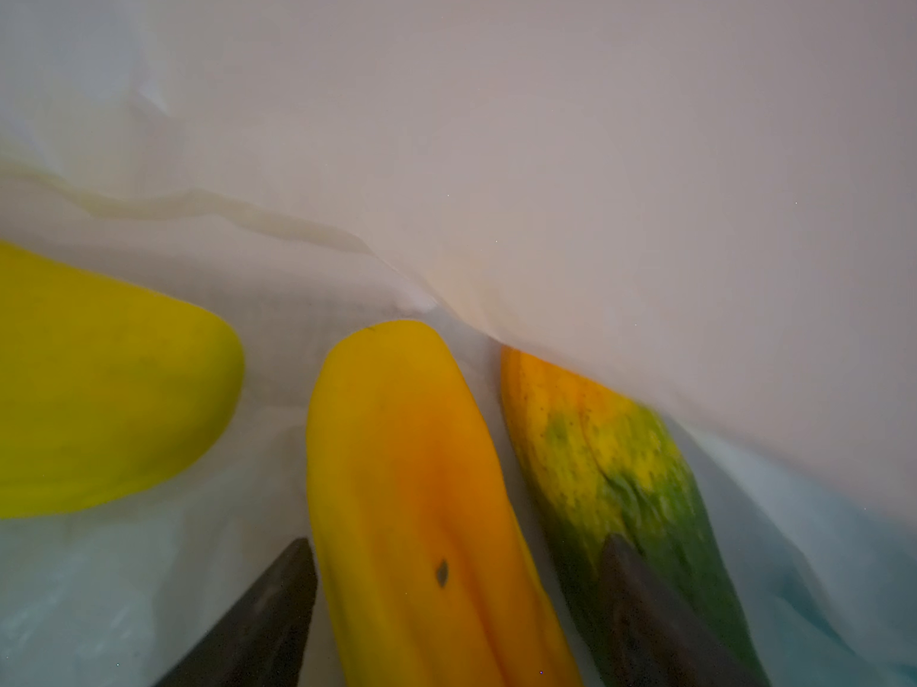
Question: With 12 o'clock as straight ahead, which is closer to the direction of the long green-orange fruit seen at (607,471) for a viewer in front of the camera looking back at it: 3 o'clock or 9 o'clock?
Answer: 9 o'clock

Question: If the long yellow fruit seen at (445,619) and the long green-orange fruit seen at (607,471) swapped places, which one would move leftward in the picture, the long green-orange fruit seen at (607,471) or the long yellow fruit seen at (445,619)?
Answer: the long green-orange fruit

